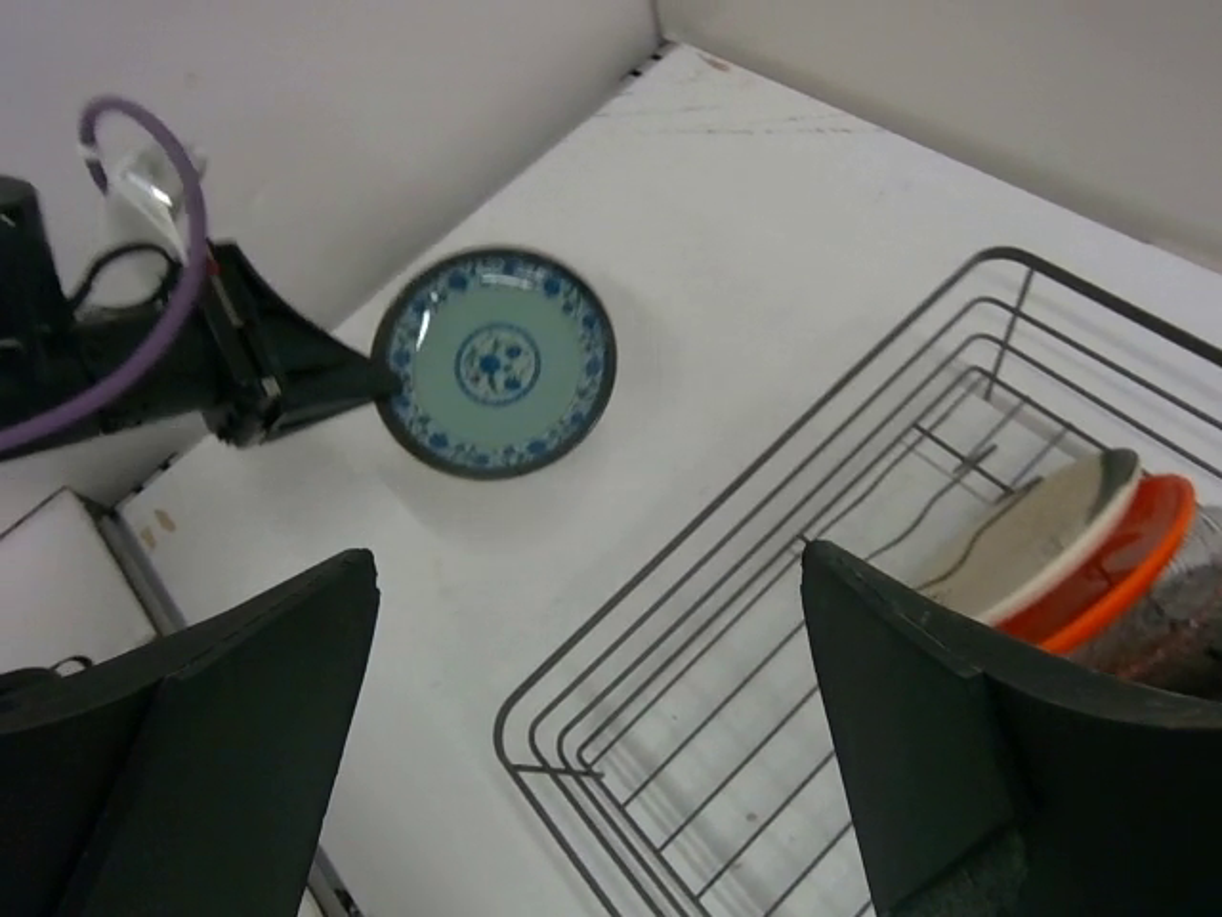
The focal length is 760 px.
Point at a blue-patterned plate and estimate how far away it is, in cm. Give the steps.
Pixel: (499, 342)
Edges: (487, 249), (505, 475)
Size in pixels = sqrt((505 - 487)^2 + (475 - 249)^2) = 227 px
Real size: about 14.2 cm
Distance = focal length * real size / size in pixels = 760 * 14.2 / 227 = 47.5 cm
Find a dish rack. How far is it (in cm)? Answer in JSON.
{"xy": [663, 744], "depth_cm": 45.7}
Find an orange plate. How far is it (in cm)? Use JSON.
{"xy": [1117, 574], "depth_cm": 31.5}
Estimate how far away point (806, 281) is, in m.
0.593
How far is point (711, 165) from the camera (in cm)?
67.4
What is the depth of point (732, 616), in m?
0.484
